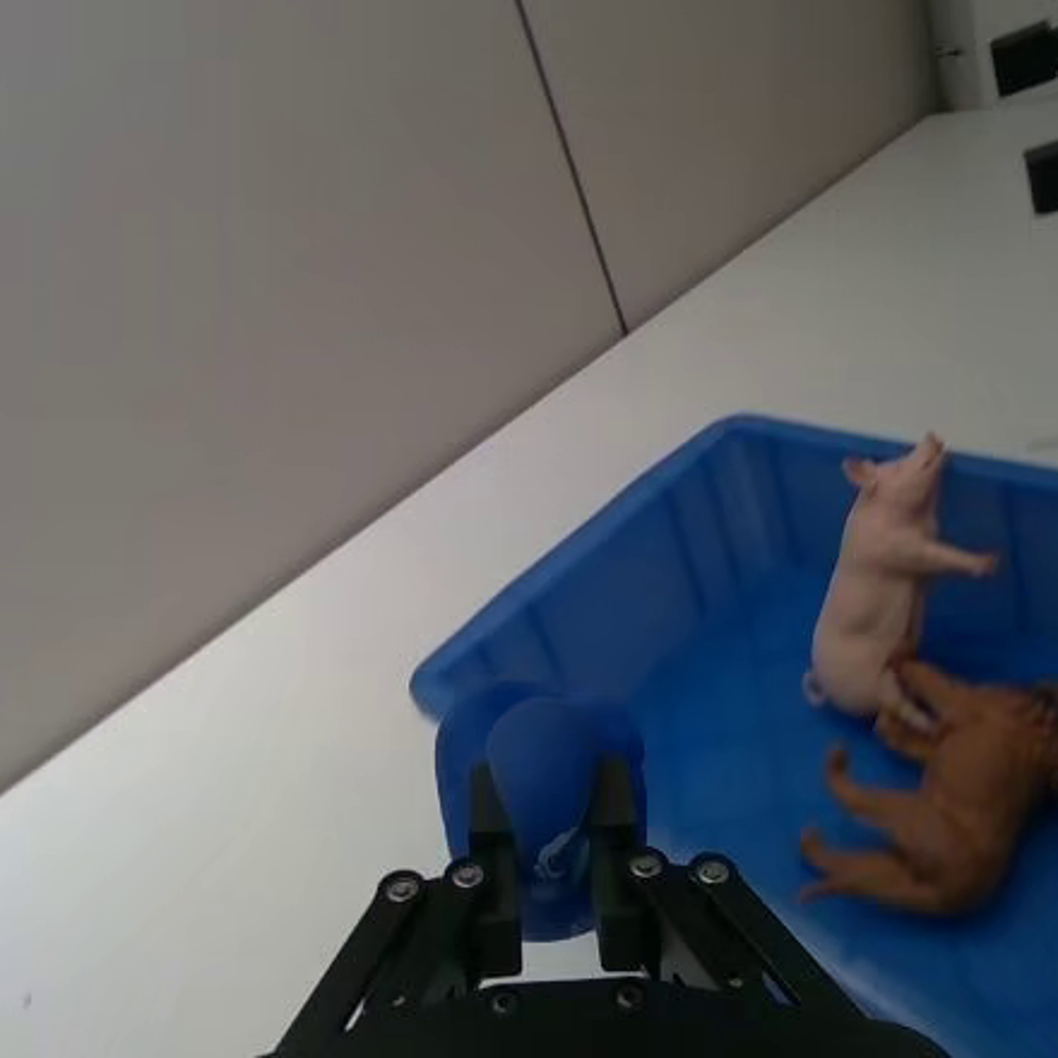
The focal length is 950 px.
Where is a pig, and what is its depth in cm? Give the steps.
Position in the image: (890, 551)
Edges: (883, 711), (935, 437)
Apparent size = sqrt((935 - 883)^2 + (711 - 437)^2) = 279 px
Physical size ≈ 9.0 cm
Distance = focal length * physical size / apparent size = 950 * 9.0 / 279 = 30.6 cm
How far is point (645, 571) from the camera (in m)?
0.364
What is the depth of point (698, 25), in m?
0.665
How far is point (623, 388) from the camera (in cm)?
60.5
